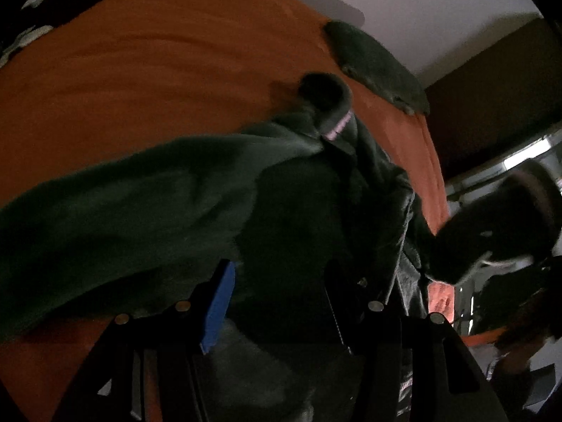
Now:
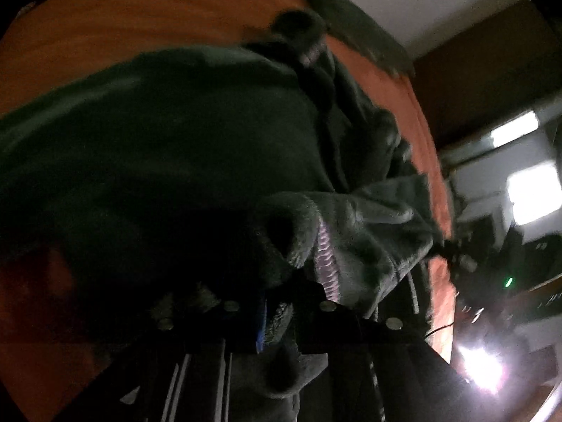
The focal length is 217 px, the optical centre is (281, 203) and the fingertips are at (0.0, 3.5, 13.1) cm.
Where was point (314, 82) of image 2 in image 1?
[339, 154]
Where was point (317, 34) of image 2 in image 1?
[346, 111]
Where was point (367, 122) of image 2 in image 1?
[382, 185]
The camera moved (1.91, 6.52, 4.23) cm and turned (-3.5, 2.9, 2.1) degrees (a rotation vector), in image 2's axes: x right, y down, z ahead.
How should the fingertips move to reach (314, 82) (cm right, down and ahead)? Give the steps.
Same point in image 1: (339, 154)
Lens distortion: too large to triangulate
Depth ≈ 25.0 cm
Right of the camera ≈ 4.3 cm
Down from the camera ≈ -15.8 cm
From the fingertips = (right, down, depth) - fingertips = (4.3, -15.8, 25.0) - (0.0, 3.5, 13.1) = (4.3, -19.3, 11.9) cm
Is that point where the fingertips would close? no
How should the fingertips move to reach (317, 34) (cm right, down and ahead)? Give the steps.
Same point in image 1: (346, 111)
Lens distortion: too large to triangulate
Depth ≈ 20.5 cm
Right of the camera ≈ 4.4 cm
Down from the camera ≈ -20.9 cm
From the fingertips = (right, down, depth) - fingertips = (4.4, -20.9, 20.5) - (0.0, 3.5, 13.1) = (4.4, -24.4, 7.4) cm
Is that point where the fingertips would close? no
